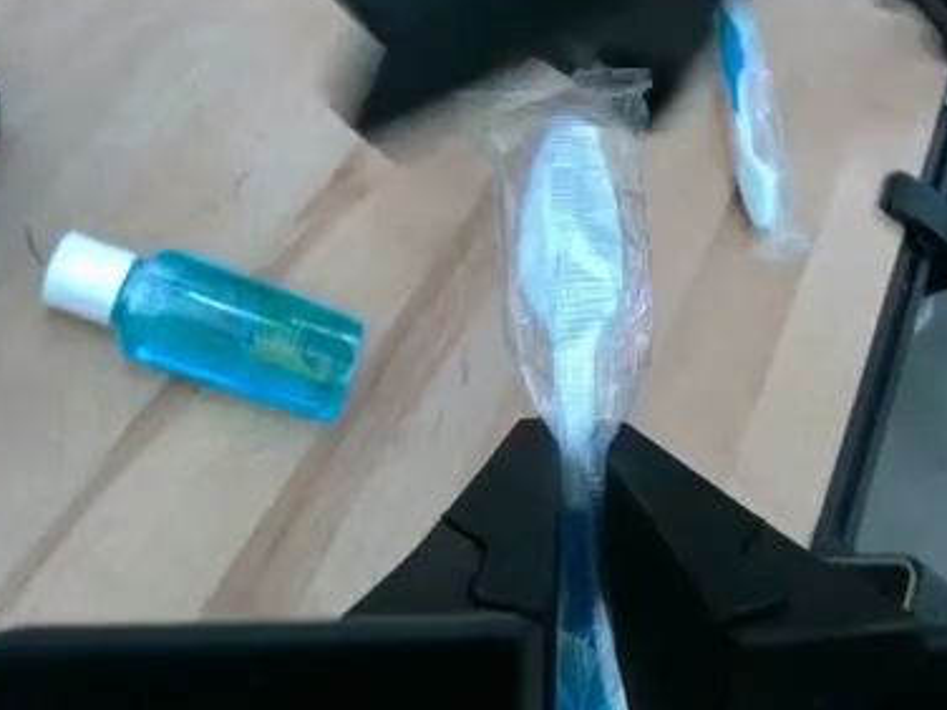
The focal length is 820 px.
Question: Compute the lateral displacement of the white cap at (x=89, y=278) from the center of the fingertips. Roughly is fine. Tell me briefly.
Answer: Just about 12 cm left.

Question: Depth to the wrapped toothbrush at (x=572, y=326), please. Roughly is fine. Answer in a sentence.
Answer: The camera is 11 cm from the wrapped toothbrush at (x=572, y=326).

